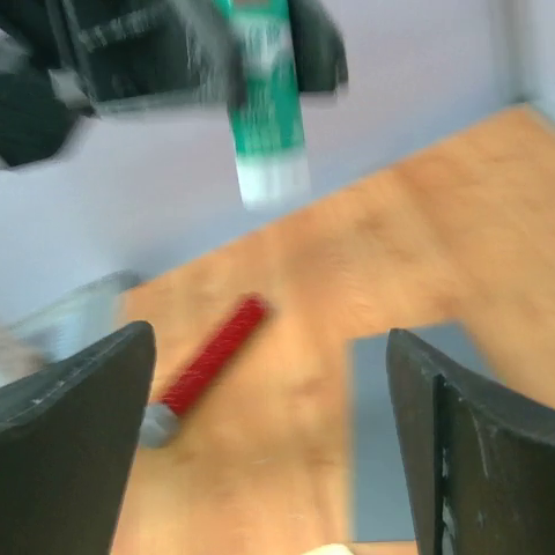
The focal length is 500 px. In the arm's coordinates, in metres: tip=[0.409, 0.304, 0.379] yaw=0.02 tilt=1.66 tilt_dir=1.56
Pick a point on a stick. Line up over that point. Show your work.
Stick: pixel (266, 94)
Where the gripper would land: below the image
Error right in the image ~ 0.022 m
Error up in the image ~ 0.027 m
Image right, in the arm's axes = (cos(yaw), sin(yaw)) = (cos(0.02), sin(0.02)) = (1.000, 0.020)
Image up, in the arm's axes = (-sin(yaw), cos(yaw)) = (-0.020, 1.000)
Move = error right * image right + error up * image up = 0.022 * (1.000, 0.020) + 0.027 * (-0.020, 1.000) = (0.021, 0.027) m
Goal = tip + move = (0.409, 0.304) + (0.021, 0.027) = (0.430, 0.331) m
Distance to move = sqrt(0.021**2 + 0.027**2) = 0.034 m
Lined up before the move (within 0.02 m)? 0.034 >= 0.02, so no
